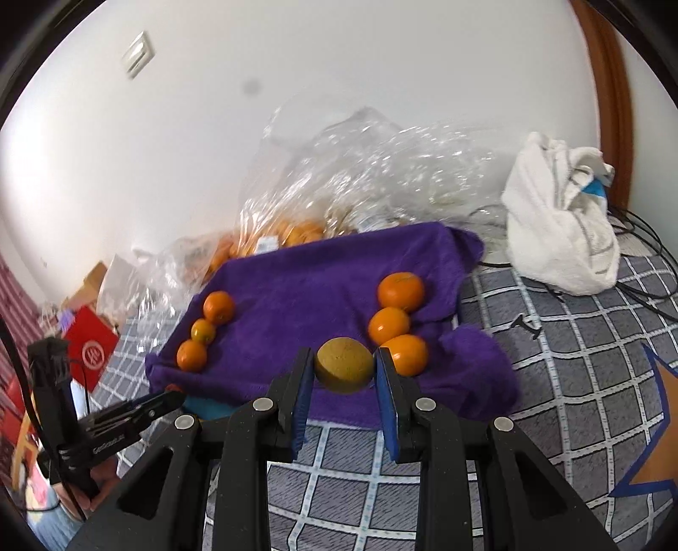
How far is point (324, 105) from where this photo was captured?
1.085 ft

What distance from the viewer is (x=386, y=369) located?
98 mm

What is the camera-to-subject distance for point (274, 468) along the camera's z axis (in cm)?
16.1

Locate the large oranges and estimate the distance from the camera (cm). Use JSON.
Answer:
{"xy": [407, 353], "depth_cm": 17.5}

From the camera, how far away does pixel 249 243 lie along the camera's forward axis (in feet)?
1.442

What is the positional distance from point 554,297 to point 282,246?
0.363m

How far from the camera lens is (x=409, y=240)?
290 millimetres

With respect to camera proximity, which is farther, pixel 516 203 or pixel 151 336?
pixel 151 336

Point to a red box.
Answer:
(89,353)

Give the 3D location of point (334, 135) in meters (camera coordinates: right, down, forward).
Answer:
(-0.014, -0.237, 0.357)

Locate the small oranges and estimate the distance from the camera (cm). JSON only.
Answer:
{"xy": [203, 332], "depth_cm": 28.6}

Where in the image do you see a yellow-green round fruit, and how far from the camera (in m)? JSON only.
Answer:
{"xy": [343, 368], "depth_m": 0.105}

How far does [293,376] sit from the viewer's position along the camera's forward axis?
0.303ft

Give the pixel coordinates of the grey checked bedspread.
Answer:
(573, 361)

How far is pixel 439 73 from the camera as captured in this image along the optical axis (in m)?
0.266

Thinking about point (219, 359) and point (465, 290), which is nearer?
point (465, 290)

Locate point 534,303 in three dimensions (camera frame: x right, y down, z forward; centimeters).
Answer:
(17.1, 1.3, 18.8)

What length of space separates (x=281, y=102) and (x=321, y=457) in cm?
46.0

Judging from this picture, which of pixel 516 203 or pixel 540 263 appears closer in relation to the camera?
pixel 540 263

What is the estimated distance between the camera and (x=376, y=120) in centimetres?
33.5

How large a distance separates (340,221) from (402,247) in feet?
0.360

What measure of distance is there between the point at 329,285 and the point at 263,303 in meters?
0.091
